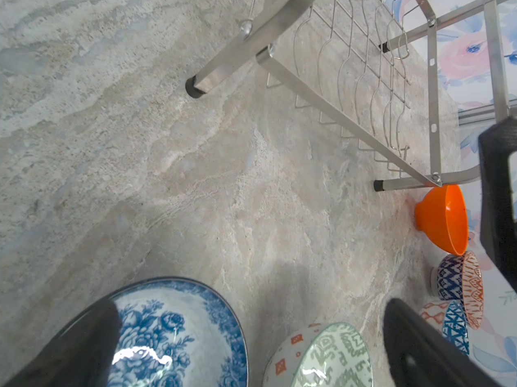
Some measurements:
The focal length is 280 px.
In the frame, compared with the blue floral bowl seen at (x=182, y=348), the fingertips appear higher.
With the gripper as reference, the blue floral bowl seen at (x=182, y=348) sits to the left.
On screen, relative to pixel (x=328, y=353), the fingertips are higher.
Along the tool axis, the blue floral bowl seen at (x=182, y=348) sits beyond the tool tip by 1.8 inches.
